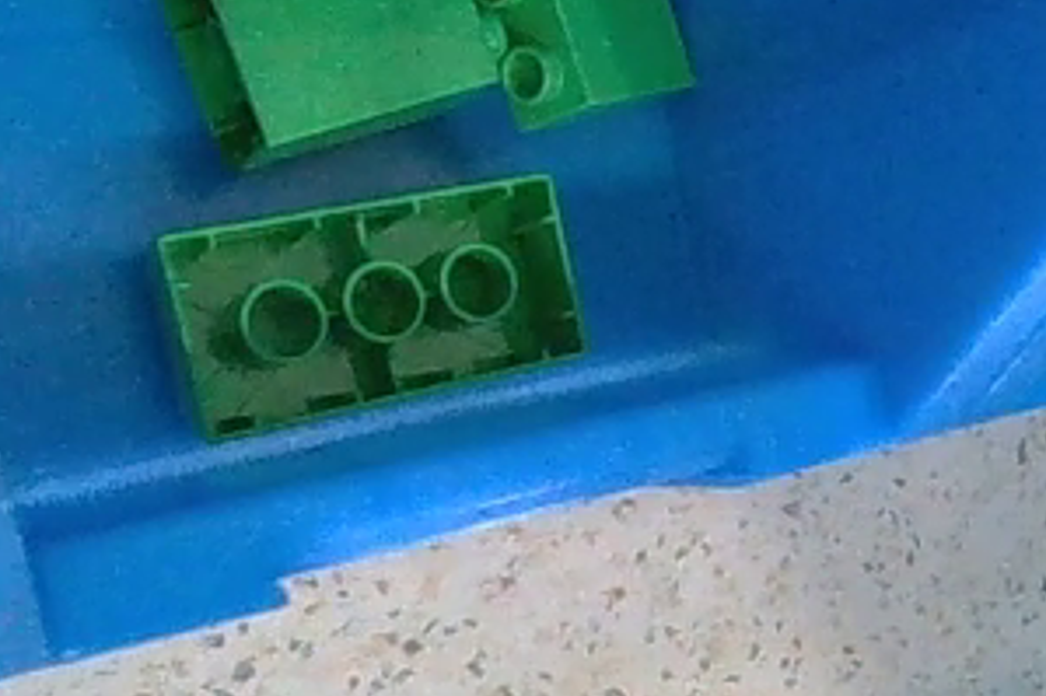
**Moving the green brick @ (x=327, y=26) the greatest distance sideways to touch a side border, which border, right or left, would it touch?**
Right

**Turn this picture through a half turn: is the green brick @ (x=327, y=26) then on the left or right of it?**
Right

